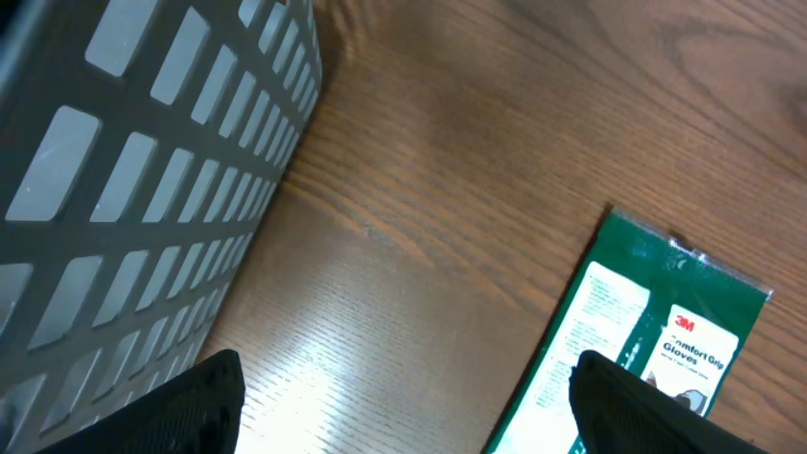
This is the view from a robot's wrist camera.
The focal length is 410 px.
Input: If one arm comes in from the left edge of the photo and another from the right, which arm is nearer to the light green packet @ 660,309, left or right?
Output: Right.
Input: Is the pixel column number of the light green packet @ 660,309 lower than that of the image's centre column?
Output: No.
